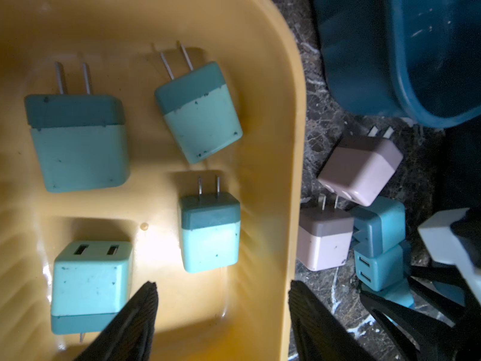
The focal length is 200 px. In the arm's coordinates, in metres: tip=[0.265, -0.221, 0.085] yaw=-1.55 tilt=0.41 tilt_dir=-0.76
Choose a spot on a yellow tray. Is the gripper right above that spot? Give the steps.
Yellow tray: pixel (267, 94)
Where the gripper would land: (203, 245)
Gap right in the image ≈ 0.034 m
Gap up in the image ≈ 0.089 m
Image right, in the arm's axes = (cos(yaw), sin(yaw)) = (cos(-1.55), sin(-1.55)) = (0.021, -1.000)
Image up, in the arm's axes = (-sin(yaw), cos(yaw)) = (1.000, 0.021)
Move = gap right × image right + gap up × image up = 0.034 × (0.021, -1.000) + 0.089 × (1.000, 0.021) = (0.090, -0.032) m
Goal = tip + move = (0.265, -0.221) + (0.090, -0.032) = (0.355, -0.253) m
Length of the move = √(0.090² + (-0.032)²) = 0.096 m
Lined up (within 0.02 m)? 0.096 ≥ 0.02, so no
